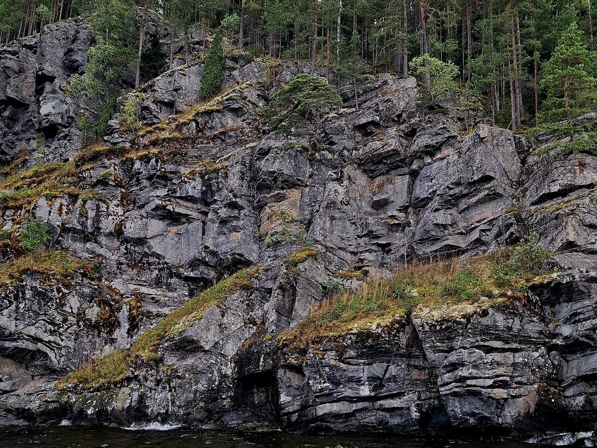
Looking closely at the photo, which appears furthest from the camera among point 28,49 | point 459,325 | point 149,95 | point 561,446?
point 28,49

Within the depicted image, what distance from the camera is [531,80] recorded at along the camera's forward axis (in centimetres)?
3646

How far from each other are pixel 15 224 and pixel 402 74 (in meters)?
34.0

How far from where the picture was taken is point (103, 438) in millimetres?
16127

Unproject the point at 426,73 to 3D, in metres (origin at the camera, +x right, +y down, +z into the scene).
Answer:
(10.76, -12.59, 34.96)

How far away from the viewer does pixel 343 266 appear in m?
25.3

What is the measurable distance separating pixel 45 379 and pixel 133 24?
3948 cm

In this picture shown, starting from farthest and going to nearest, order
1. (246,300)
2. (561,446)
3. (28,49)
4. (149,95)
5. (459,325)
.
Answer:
(28,49) > (149,95) > (246,300) > (459,325) > (561,446)

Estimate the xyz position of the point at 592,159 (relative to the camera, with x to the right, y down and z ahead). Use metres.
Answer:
(15.42, -3.40, 21.98)

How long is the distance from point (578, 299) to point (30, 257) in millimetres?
29425

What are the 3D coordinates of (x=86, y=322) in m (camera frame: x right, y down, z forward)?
(-12.30, 5.69, 23.84)

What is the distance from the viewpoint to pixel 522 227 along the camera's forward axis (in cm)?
2153

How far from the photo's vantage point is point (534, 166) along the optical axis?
24.4 metres

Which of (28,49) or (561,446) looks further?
(28,49)

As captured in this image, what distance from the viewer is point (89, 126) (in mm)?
39321

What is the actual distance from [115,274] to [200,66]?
25529 mm

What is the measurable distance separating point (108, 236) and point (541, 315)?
26.2 metres

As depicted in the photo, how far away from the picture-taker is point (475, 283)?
1871 centimetres

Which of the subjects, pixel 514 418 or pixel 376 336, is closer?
pixel 514 418

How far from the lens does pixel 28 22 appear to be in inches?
2160

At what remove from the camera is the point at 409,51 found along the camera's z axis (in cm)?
4141

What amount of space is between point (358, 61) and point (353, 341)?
108 feet

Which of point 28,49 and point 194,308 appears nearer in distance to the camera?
point 194,308
